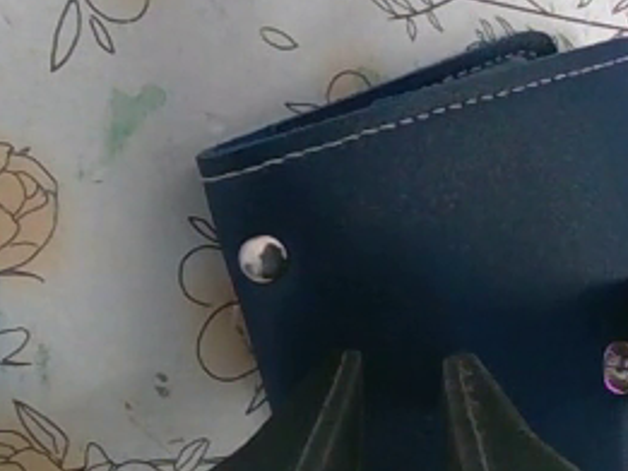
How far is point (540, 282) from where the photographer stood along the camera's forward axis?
16.0cm

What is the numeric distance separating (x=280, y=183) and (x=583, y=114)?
54mm

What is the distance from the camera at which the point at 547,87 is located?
161mm

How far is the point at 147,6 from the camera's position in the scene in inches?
5.78

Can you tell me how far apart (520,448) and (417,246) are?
2.07 inches

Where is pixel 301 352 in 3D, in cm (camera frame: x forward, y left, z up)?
(14.6, 0.1, -1.6)

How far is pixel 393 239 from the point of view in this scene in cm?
15.0

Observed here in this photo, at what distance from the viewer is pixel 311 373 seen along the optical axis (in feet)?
0.439

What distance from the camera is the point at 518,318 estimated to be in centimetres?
15.8

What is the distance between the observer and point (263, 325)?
0.145m

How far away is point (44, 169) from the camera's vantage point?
0.139 m

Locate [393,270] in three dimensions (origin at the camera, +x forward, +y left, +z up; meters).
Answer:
(0.150, -0.012, -0.005)

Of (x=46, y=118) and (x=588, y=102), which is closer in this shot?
(x=46, y=118)

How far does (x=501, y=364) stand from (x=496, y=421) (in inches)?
1.81

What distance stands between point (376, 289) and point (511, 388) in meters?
0.028

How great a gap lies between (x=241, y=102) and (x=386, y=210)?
0.087 feet

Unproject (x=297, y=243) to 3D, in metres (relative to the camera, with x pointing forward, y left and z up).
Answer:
(0.145, 0.002, -0.001)

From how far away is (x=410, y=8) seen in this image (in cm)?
16.9
